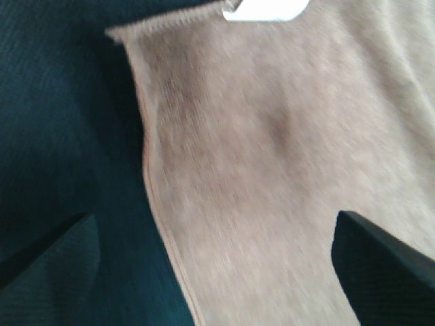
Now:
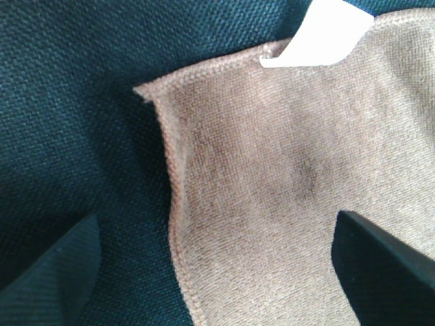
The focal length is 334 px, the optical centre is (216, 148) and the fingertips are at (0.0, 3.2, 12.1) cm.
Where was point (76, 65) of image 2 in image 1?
[55, 15]
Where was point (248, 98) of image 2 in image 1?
[213, 50]
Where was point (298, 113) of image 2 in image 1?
[259, 65]
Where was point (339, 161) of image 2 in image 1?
[297, 110]
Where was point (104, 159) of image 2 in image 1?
[84, 106]
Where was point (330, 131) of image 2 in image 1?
[289, 82]
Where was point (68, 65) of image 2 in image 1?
[48, 15]
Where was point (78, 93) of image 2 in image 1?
[57, 41]
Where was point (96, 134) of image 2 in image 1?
[75, 80]
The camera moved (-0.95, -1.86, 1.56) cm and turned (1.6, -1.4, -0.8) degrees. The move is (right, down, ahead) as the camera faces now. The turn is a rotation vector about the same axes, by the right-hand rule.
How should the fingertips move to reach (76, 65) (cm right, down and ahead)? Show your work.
Match in image 1: (55, 15)
Lens distortion: small
With the camera's turn undone = (55, 15) rotated by (-1.6, 1.4, 0.8) degrees = (68, 25)
Parallax in y = 25 − 65 = -40 px
Pixels from centre = 25 − 148 = -123 px
Depth = (focal length × move down − pixels from centre × move ahead) ÷ parallax = (334 × (-1.86) − (-123) × 1.56) ÷ (-40) = (-621.24 − (-191.88)) ÷ (-40) = -429.36 ÷ (-40) = 10.7 cm
Right of the camera = (x − centre x) × depth ÷ focal length = (76 − 216) × 10.7 ÷ 334 = -4.5 cm
Down from the camera = (y − centre y) × depth ÷ focal length = (65 − 148) × 10.7 ÷ 334 = -2.7 cm
Offset = (right, down, depth) − fingertips = (-4.5, -2.7, 10.7) − (0.0, 3.2, 12.1) = (-4.5, -5.9, -1.4) cm
Between the fingers? no
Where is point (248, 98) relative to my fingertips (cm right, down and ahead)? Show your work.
Match in image 1: (213, 50)
Lens distortion: small
With the camera's turn undone = (213, 50) rotated by (-1.6, 1.4, 0.8) degrees = (222, 60)
Parallax in y = 60 − 98 = -38 px
Pixels from centre = 60 − 148 = -88 px
Depth = (focal length × move down − pixels from centre × move ahead) ÷ parallax = (334 × (-1.86) − (-88) × 1.56) ÷ (-38) = (-621.24 − (-137.28)) ÷ (-38) = -483.96 ÷ (-38) = 12.7 cm
Right of the camera = (x − centre x) × depth ÷ focal length = (248 − 216) × 12.7 ÷ 334 = 1.2 cm
Down from the camera = (y − centre y) × depth ÷ focal length = (98 − 148) × 12.7 ÷ 334 = -1.9 cm
Offset = (right, down, depth) − fingertips = (1.2, -1.9, 12.7) − (0.0, 3.2, 12.1) = (1.2, -5.1, 0.6) cm
Between the fingers? no
